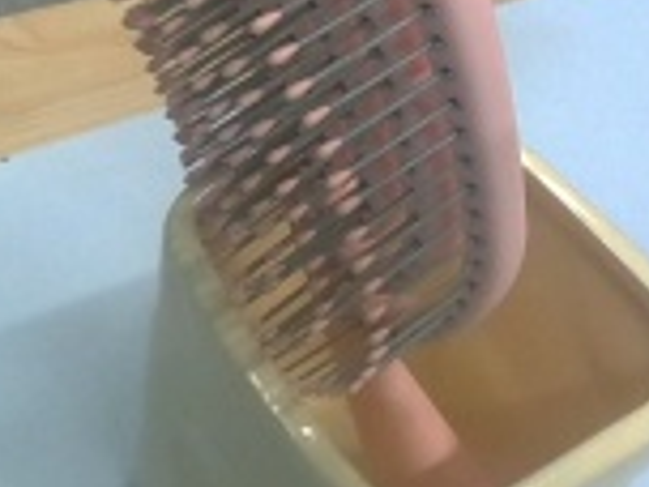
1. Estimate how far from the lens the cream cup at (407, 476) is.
8.0 inches
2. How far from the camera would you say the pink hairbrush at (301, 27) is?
4.2 inches
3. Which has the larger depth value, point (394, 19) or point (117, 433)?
Point (117, 433)
